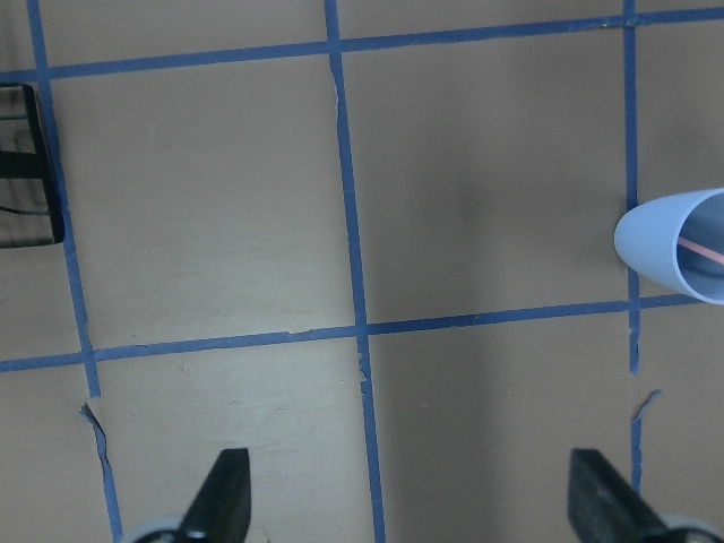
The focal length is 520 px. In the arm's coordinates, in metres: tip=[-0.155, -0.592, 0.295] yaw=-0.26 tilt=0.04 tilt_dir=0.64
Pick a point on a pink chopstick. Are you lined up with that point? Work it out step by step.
Pink chopstick: pixel (695, 248)
Going straight down, the gripper lands at: (374, 310)
Error right in the image ≈ 0.264 m
Error up in the image ≈ 0.051 m
Image right, in the arm's axes = (cos(yaw), sin(yaw)) = (cos(-0.26), sin(-0.26)) = (0.966, -0.257)
Image up, in the arm's axes = (-sin(yaw), cos(yaw)) = (0.257, 0.966)
Move = error right × image right + error up × image up = 0.264 × (0.966, -0.257) + 0.051 × (0.257, 0.966) = (0.268, -0.019) m
Goal = tip + move = (-0.155, -0.592) + (0.268, -0.019) = (0.113, -0.611) m
Distance to move = √(0.268² + (-0.019)²) = 0.269 m
Lined up (within 0.02 m)? 0.269 ≥ 0.02, so no
